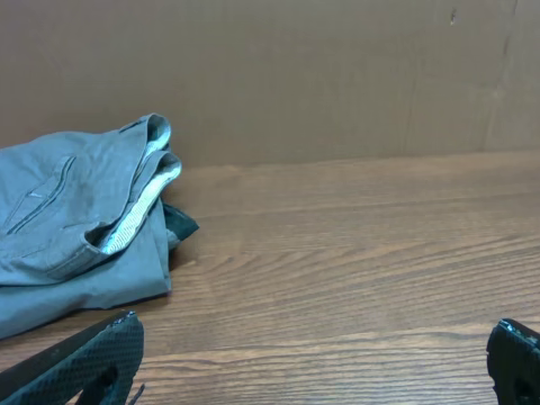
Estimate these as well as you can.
The fingertips would draw even with the cloth @ <63, 232> after a forward move of 20.4 centimetres.
The side-to-side move that centers the gripper on the cloth @ <63, 232> is 22.4 centimetres to the left.
